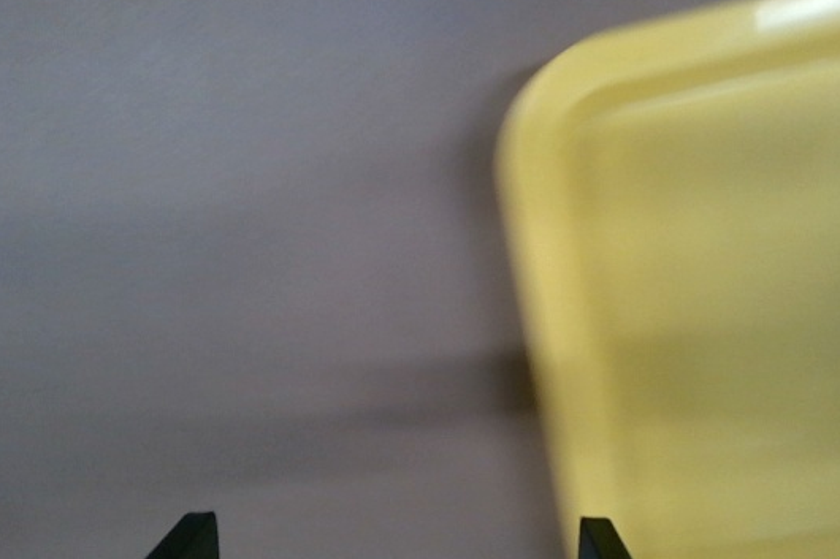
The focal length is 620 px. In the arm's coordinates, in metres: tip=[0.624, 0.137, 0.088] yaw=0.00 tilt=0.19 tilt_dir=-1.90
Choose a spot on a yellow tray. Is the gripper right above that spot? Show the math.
Yellow tray: pixel (723, 174)
Spot straight below the gripper: (429, 390)
Error right in the picture ≈ 0.107 m
Error up in the picture ≈ 0.086 m
Picture right, in the arm's axes = (cos(yaw), sin(yaw)) = (cos(0.00), sin(0.00)) = (1.000, 0.000)
Picture up, in the arm's axes = (-sin(yaw), cos(yaw)) = (0.000, 1.000)
Move = error right × picture right + error up × picture up = 0.107 × (1.000, 0.000) + 0.086 × (0.000, 1.000) = (0.107, 0.086) m
Goal = tip + move = (0.624, 0.137) + (0.107, 0.086) = (0.731, 0.223) m
Length of the move = √(0.107² + 0.086²) = 0.137 m
Lined up (within 0.02 m)? 0.137 ≥ 0.02, so no
